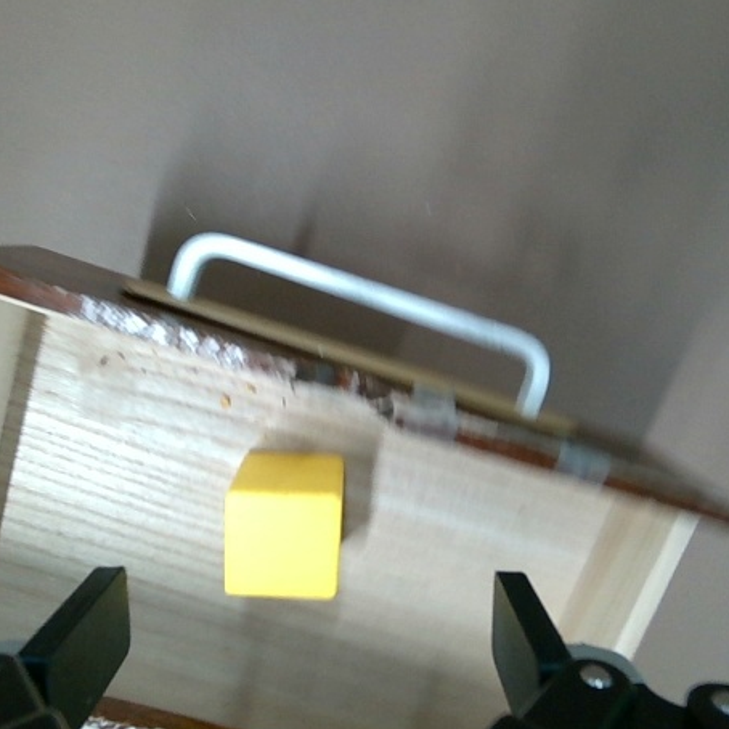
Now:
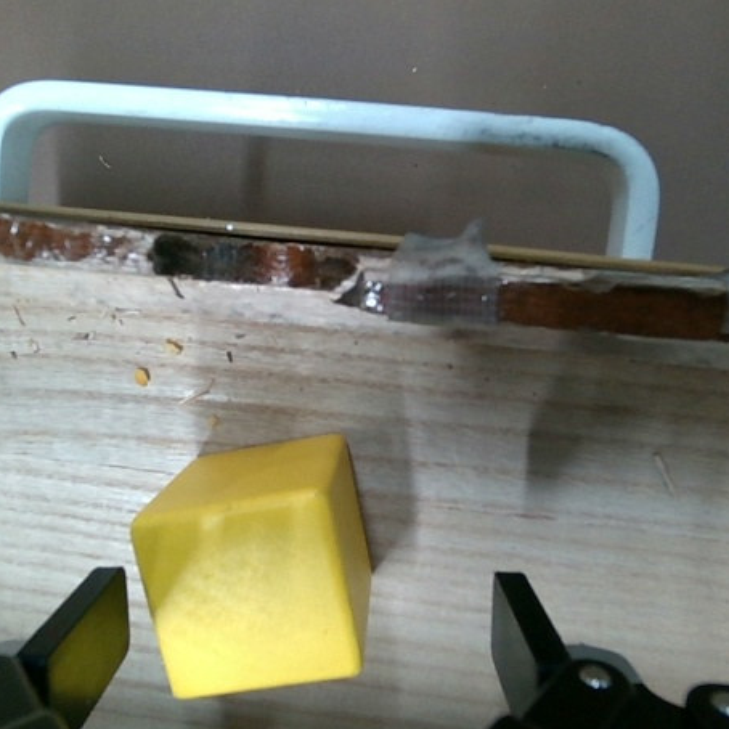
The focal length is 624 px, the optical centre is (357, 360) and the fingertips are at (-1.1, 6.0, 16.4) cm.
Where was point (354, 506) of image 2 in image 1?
[341, 506]
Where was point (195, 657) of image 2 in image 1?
[241, 574]
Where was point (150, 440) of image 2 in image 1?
[220, 441]
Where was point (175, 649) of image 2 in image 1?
[232, 568]
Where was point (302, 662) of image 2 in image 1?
[304, 588]
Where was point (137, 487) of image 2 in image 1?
[204, 468]
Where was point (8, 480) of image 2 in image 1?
[119, 447]
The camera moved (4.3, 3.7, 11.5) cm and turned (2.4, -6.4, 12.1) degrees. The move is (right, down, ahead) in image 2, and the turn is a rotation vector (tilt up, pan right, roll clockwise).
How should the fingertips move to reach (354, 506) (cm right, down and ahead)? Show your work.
In image 1: (341, 506)
Lens distortion: small
With the camera's turn undone = (341, 506) rotated by (-2.4, 6.4, -12.1) degrees = (445, 527)
Disparity in x = 445 - 354 = 91 px
Pixels from centre = 445 - 357 = 88 px
Depth = (focal length * move right - pixels from centre * move ahead) / disparity = (624 * 4.3 - 88 * 11.5) / 91 = (2683.2 - 1012) / 91 = 1671.2 / 91 = 18.4 cm
Right of the camera = (x - centre x) * depth / focal length = (354 - 357) * 18.4 / 624 = -0.1 cm
Down from the camera = (y - centre y) * depth / focal length = (506 - 360) * 18.4 / 624 = 4.3 cm
Offset = (right, down, depth) - fingertips = (-0.1, 4.3, 18.4) - (-1.1, 6.0, 16.4) = (1.0, -1.7, 2.0) cm
If I closed now, would that point be between the fingertips? no
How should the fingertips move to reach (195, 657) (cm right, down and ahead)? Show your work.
In image 1: (241, 574)
Lens distortion: small
With the camera's turn undone = (241, 574) rotated by (-2.4, 6.4, -12.1) degrees = (360, 614)
Disparity in x = 360 - 195 = 165 px
Pixels from centre = 360 - 357 = 3 px
Depth = (focal length * move right - pixels from centre * move ahead) / disparity = (624 * 4.3 - 3 * 11.5) / 165 = (2683.2 - 34.5) / 165 = 2648.7 / 165 = 16.1 cm
Right of the camera = (x - centre x) * depth / focal length = (195 - 357) * 16.1 / 624 = -4.2 cm
Down from the camera = (y - centre y) * depth / focal length = (657 - 360) * 16.1 / 624 = 7.7 cm
Offset = (right, down, depth) - fingertips = (-4.2, 7.7, 16.1) - (-1.1, 6.0, 16.4) = (-3.1, 1.7, -0.3) cm
If I closed now, would that point be between the fingertips? maybe
